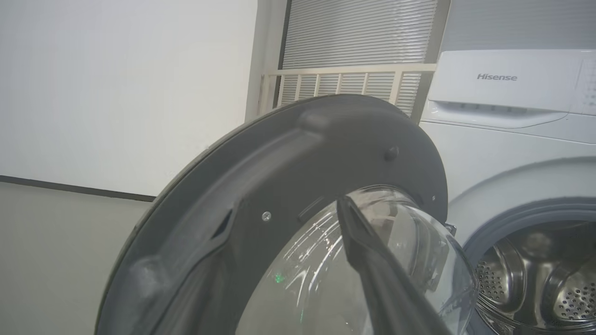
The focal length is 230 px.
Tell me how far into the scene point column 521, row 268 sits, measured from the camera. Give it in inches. roughly 14.6 inches
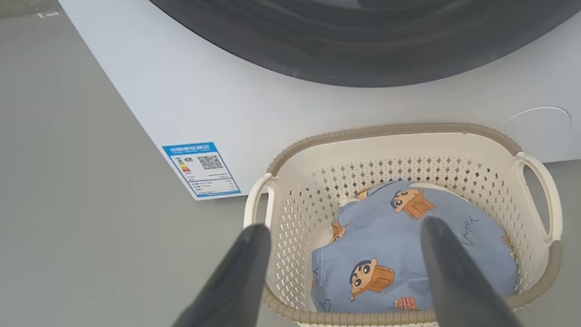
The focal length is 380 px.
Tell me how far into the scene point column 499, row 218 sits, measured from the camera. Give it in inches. roughly 16.0 inches
